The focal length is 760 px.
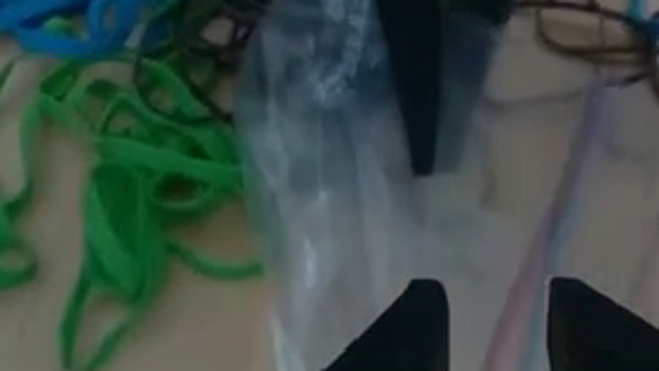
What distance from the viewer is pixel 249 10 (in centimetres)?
27.0

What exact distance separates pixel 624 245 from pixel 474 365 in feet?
0.201

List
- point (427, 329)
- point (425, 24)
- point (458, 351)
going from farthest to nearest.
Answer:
1. point (458, 351)
2. point (425, 24)
3. point (427, 329)

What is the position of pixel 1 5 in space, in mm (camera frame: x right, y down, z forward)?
(-111, -62, 277)

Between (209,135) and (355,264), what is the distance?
0.063 metres

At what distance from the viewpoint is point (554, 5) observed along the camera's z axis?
272mm

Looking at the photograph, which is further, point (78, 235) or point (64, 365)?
point (78, 235)

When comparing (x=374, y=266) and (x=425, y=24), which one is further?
(x=374, y=266)

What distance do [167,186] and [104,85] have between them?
0.145ft

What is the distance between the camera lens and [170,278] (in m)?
0.234

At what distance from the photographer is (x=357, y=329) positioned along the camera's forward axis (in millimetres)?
221

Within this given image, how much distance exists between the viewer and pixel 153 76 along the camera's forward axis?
0.261 metres

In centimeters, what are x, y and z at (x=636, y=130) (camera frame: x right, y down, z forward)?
(10.4, -1.9, 24.5)

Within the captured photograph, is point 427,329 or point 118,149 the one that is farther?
point 118,149

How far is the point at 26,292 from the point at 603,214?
0.575 ft

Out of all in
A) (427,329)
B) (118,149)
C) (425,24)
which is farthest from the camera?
(118,149)

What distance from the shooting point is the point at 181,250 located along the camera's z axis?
0.235 meters

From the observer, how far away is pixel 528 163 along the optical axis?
0.243 m

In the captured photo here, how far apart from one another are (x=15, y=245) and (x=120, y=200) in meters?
0.035

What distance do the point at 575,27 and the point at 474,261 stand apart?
10.1 cm

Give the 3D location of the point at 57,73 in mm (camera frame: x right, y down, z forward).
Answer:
(-88, -37, 263)

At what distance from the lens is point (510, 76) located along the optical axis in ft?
0.852

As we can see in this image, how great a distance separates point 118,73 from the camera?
265 mm
